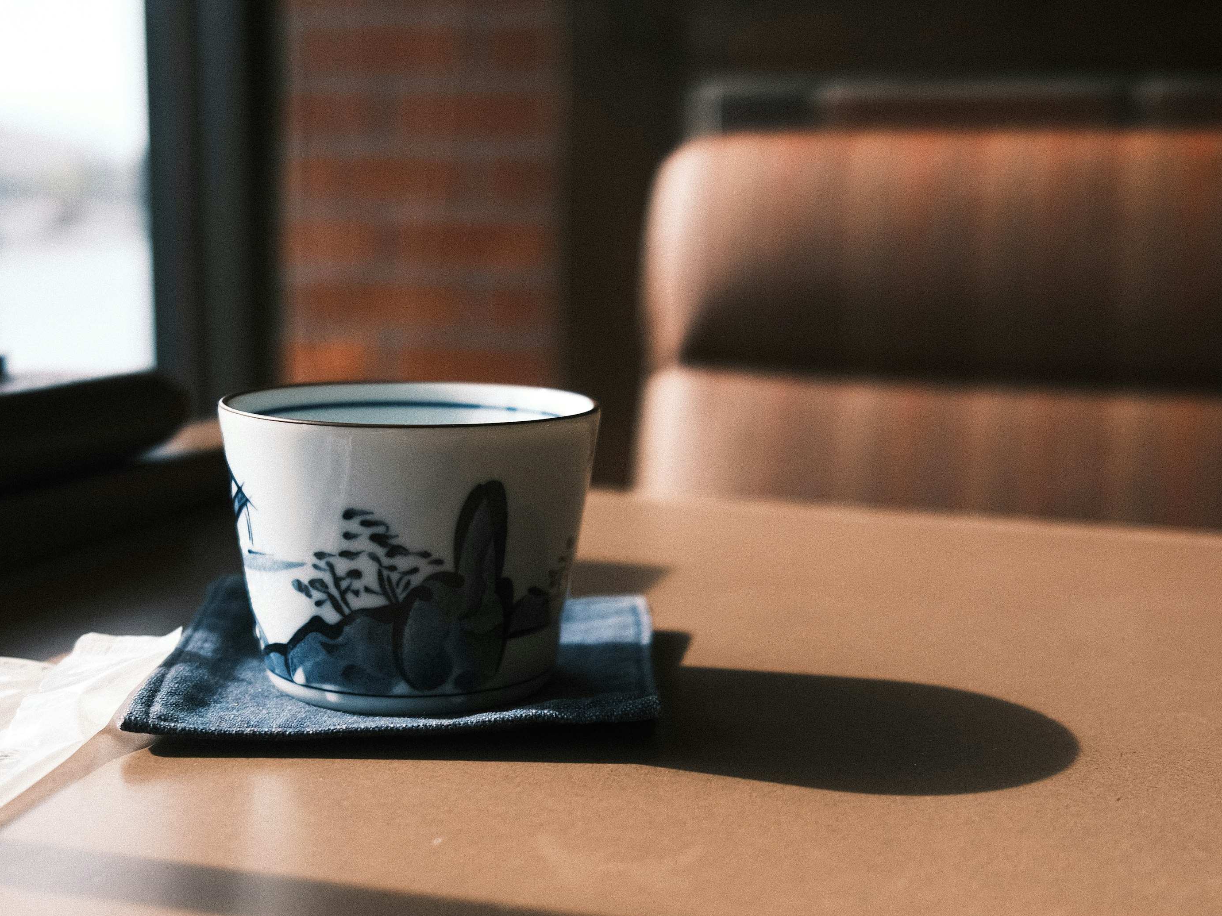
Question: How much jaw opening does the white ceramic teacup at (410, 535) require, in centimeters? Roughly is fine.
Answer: 7cm

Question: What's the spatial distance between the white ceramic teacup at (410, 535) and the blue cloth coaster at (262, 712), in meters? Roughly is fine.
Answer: 0.05m

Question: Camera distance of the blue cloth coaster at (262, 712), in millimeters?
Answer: 389mm

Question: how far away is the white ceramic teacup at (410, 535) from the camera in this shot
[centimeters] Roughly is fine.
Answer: 38cm

